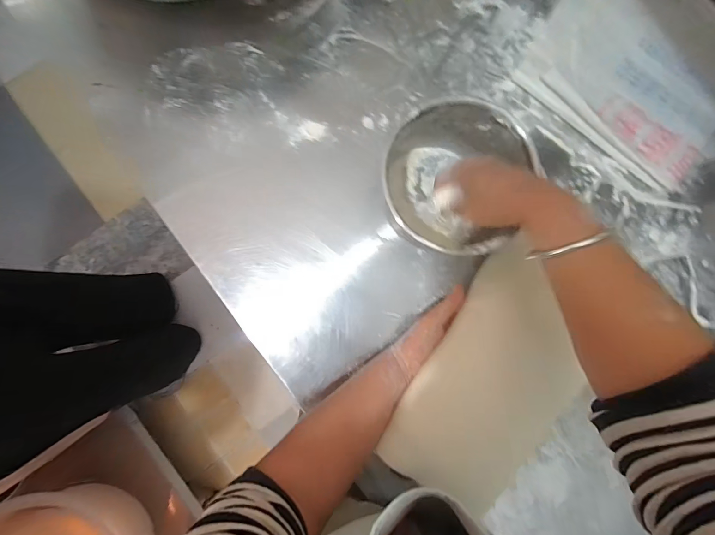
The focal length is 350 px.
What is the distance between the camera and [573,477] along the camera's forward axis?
44.6 centimetres

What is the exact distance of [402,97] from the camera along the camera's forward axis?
0.45m

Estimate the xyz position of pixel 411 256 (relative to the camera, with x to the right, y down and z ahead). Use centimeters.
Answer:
(7.1, -1.5, 45.1)

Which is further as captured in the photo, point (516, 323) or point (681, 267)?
point (681, 267)

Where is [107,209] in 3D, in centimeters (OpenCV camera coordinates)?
(-83.6, -19.5, 115.8)

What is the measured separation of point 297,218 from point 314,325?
0.455 ft

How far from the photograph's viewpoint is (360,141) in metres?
0.45

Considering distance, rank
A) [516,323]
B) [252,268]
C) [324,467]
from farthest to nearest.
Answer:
[252,268] → [516,323] → [324,467]

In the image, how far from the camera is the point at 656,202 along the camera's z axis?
1.532ft

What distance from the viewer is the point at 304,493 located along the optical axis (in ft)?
0.98

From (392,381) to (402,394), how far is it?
0.03 m

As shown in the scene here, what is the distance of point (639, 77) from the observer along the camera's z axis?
444 mm

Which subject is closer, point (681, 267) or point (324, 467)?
point (324, 467)

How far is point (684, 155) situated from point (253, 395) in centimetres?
132.9

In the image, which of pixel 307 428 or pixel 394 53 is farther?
pixel 394 53

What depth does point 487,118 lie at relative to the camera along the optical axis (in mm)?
360

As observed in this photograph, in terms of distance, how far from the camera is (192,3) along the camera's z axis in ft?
1.41

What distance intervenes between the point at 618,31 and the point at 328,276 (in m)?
0.48

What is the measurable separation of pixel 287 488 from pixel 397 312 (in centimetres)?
22.7

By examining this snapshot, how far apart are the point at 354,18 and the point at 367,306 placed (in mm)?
376

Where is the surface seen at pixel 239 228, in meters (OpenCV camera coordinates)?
(-0.148, -0.049, 0.432)

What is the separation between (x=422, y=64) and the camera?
455mm

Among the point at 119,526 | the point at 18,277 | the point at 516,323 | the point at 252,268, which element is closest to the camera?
the point at 516,323
